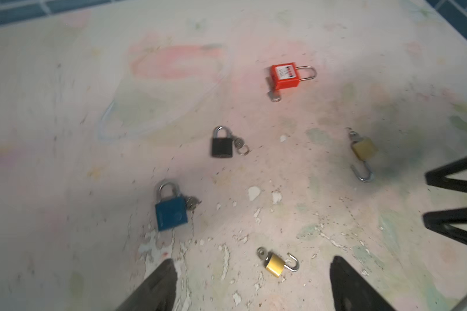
Because of the larger brass padlock at 363,149, which side of the frame is the risky lane, left or right?

Right

If a horizontal line swept down the image from its top edge, which would it touch first, the small brass padlock at 277,263 or the larger brass padlock at 363,149?

The larger brass padlock

To slide the small brass padlock at 277,263 horizontally in the image until it touches the larger brass padlock at 363,149, which way does the small brass padlock at 277,263 move, left or right?

Right

